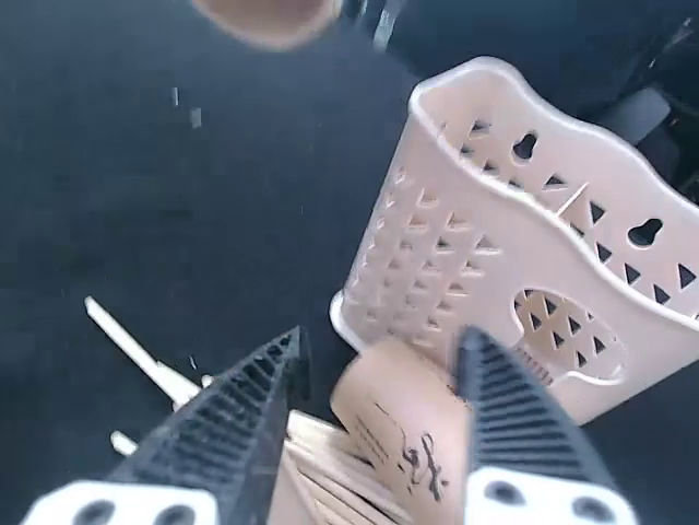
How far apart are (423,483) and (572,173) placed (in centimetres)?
15.9

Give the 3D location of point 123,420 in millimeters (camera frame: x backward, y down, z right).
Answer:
(-247, 81, -109)

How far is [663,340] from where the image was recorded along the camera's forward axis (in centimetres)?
17.6

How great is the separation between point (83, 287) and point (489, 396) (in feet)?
0.830

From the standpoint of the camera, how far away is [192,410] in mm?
96

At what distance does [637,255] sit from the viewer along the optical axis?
0.238m

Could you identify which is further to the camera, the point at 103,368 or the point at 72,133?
the point at 72,133

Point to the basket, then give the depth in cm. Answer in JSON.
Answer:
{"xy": [524, 230], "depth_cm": 18.3}

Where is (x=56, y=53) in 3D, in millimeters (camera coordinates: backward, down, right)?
(-383, -157, -222)

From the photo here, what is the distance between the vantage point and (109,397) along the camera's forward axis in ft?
0.824

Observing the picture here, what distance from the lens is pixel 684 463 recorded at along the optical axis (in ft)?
0.985

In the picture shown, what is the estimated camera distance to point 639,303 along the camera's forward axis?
169 mm

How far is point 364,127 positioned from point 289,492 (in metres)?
0.281

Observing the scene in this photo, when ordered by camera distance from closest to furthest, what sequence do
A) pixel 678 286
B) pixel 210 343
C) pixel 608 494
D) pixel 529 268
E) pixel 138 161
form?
pixel 608 494 → pixel 529 268 → pixel 678 286 → pixel 210 343 → pixel 138 161

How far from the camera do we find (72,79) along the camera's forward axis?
0.369 meters

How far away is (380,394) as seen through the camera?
0.748 ft

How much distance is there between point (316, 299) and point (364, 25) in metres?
0.332
